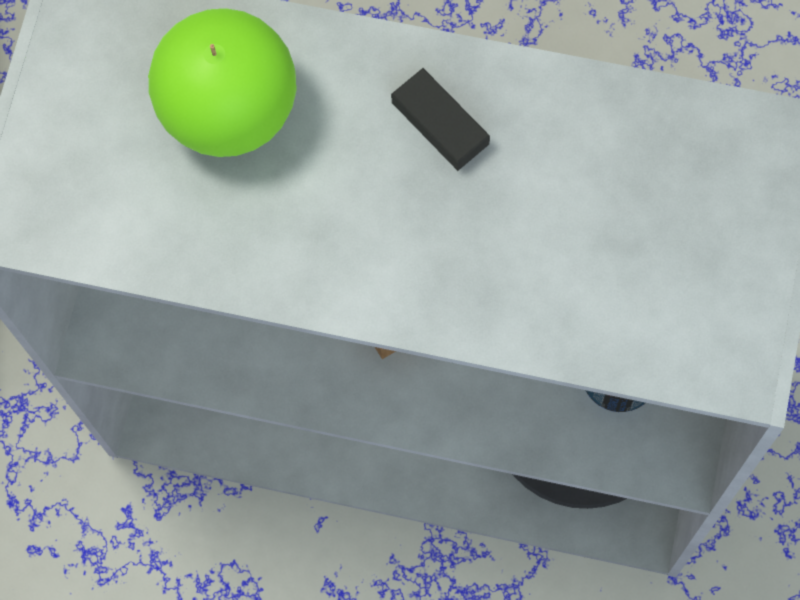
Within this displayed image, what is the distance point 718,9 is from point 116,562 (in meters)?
0.717

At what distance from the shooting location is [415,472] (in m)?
1.556

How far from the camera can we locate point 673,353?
1.050m

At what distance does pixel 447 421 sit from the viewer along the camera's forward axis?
130.5cm

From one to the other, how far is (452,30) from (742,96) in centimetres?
62.0

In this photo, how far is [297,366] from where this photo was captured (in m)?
1.319

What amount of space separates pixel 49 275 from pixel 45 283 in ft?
0.603

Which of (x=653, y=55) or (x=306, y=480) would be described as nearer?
(x=306, y=480)

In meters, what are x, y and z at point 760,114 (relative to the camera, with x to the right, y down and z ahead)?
(0.209, -0.108, 1.091)

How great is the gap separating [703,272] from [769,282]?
1.47 inches

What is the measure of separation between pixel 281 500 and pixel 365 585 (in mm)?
100

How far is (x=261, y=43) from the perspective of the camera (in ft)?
3.401

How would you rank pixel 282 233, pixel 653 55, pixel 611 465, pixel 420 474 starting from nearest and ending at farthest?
pixel 282 233 → pixel 611 465 → pixel 420 474 → pixel 653 55

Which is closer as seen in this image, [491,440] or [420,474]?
[491,440]

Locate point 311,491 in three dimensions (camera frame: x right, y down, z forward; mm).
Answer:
(-73, 158, 1554)

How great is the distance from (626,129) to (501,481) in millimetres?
526

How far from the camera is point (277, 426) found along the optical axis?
5.154 ft

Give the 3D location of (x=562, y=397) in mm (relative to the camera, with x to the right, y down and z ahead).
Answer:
(113, 68, 1308)

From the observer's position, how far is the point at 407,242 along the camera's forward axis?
107.3 cm

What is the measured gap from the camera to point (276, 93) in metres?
1.040

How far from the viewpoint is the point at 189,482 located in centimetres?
156.6

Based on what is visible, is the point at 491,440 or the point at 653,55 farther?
the point at 653,55

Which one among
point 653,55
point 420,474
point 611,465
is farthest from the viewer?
point 653,55
